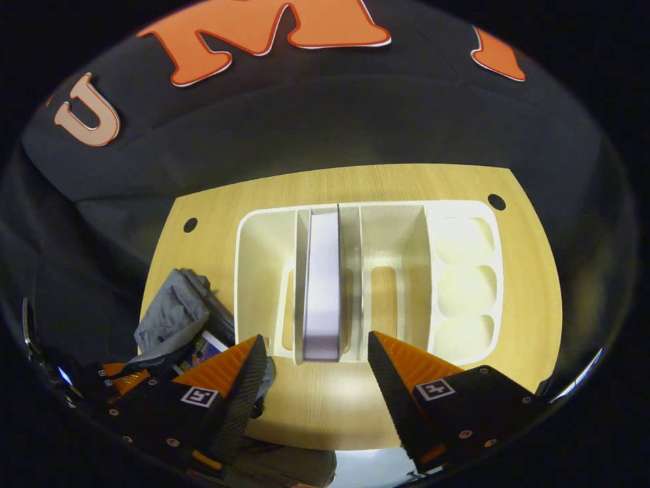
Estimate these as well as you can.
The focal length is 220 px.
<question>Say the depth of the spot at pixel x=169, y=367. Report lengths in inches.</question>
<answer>12 in</answer>
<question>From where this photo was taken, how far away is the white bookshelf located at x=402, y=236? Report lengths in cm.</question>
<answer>32 cm</answer>
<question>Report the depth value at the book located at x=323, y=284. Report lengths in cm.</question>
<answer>18 cm</answer>
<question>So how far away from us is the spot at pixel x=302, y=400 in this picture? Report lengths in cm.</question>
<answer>30 cm</answer>
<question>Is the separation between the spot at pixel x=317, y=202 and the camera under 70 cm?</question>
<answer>yep</answer>
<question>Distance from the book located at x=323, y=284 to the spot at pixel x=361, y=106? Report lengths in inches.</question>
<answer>14 in</answer>
